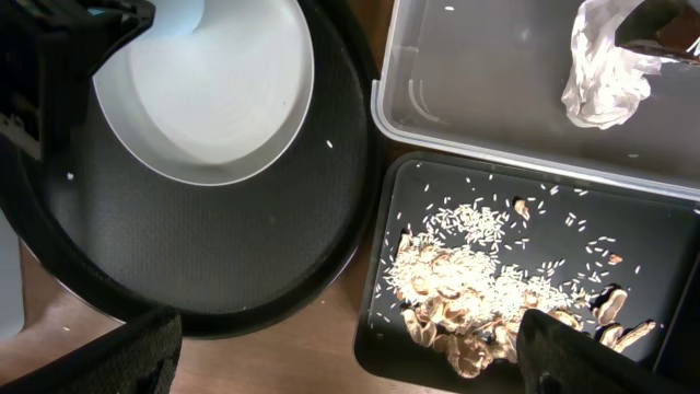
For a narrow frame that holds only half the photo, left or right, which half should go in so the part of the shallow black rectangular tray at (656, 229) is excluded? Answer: Left
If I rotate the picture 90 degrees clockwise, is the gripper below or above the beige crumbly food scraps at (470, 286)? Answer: Above
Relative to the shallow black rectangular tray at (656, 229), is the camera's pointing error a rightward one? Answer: No
